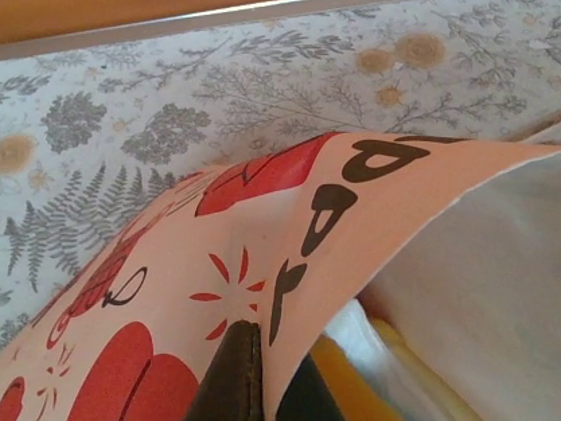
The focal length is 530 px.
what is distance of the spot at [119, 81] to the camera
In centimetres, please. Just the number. 45.4
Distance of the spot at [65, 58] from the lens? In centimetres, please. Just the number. 47.4
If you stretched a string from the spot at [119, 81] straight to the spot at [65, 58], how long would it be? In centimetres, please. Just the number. 6.8
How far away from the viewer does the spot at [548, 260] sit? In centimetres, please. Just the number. 11.0
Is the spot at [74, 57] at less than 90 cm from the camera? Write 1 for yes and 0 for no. 1
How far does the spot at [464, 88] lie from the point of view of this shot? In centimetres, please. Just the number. 41.4
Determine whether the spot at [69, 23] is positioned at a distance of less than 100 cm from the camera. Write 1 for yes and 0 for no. 1
